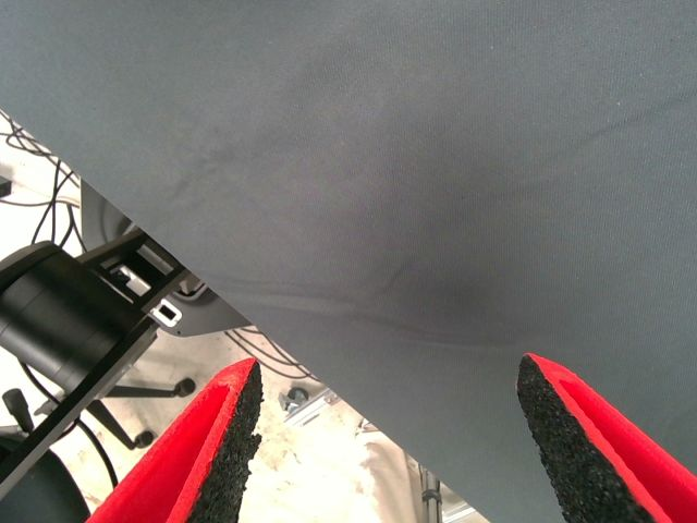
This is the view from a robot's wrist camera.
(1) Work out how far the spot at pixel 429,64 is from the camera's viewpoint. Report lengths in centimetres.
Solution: 18.4 cm
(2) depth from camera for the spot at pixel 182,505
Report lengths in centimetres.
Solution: 6.1 cm
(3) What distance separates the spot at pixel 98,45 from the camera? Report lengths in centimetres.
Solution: 19.5 cm
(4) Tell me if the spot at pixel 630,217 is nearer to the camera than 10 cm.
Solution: no
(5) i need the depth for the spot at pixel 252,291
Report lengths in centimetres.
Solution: 24.8 cm
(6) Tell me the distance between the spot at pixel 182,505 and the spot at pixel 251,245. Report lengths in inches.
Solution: 7.2 in
